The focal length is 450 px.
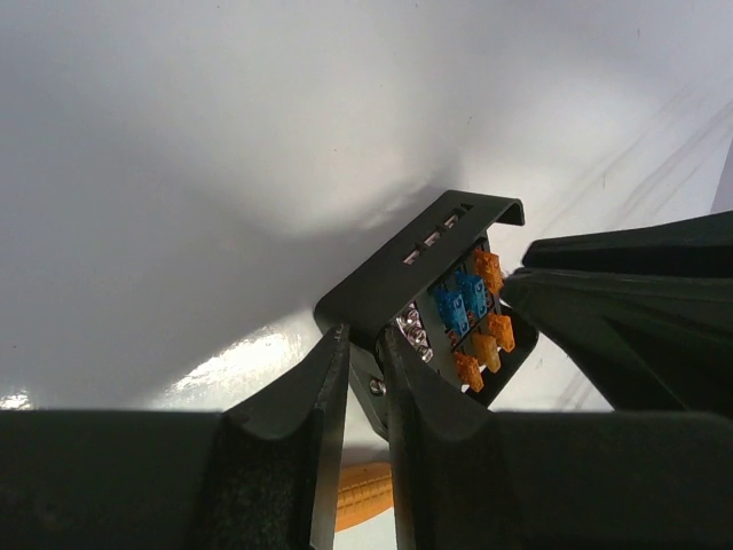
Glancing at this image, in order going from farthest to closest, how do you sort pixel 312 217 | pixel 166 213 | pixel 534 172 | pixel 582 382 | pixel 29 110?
pixel 582 382, pixel 534 172, pixel 312 217, pixel 166 213, pixel 29 110

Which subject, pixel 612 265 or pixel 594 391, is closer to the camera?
pixel 612 265

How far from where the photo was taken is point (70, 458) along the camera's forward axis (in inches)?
1.28

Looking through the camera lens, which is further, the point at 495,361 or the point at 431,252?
the point at 495,361

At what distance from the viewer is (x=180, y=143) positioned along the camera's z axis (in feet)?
0.39

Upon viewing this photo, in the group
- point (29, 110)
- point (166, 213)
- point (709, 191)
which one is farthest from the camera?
point (709, 191)

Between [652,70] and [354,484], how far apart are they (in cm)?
33.2

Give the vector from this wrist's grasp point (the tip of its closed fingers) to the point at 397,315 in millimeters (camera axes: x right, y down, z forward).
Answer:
(17, -5, 1)

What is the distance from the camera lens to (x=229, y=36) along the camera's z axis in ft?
0.39

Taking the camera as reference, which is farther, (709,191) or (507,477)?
(709,191)

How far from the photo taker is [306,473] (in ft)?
0.18

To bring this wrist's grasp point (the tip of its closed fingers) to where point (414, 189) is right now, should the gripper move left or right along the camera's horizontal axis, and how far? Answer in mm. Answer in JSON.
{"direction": "right", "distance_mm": 25}

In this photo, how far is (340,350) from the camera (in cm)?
11.9

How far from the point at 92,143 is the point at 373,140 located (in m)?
0.09

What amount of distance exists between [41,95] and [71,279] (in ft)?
0.14

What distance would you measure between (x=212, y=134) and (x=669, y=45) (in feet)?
1.14

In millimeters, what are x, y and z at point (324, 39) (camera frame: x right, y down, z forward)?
(-13, -73, 138)

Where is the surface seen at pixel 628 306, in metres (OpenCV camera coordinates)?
(0.071, 0.008, 0.120)

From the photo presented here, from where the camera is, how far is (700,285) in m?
0.11

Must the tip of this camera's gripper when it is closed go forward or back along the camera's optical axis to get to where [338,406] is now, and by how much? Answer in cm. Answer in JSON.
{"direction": "back", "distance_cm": 5.0}

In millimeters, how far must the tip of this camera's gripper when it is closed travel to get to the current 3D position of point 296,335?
22

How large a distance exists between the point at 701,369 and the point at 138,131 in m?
0.16

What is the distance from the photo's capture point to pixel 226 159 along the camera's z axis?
0.13 m

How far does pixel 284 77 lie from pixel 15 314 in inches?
3.69

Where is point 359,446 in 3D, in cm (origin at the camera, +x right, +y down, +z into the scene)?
(-0.3, 7.5, 19.9)

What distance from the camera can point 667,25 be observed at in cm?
30.7

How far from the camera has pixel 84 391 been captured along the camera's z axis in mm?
119
